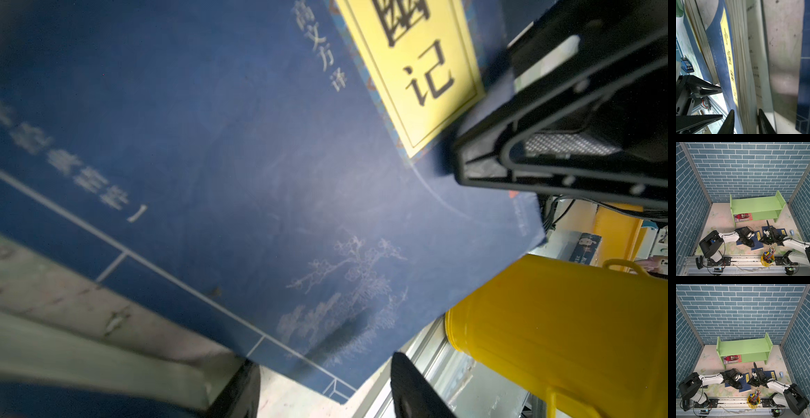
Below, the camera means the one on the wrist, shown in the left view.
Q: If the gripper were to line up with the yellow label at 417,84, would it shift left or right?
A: right
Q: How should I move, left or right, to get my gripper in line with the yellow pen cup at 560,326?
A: right
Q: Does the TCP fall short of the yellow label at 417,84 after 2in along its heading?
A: No
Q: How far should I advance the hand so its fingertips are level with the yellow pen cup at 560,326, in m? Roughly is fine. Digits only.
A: 0.03
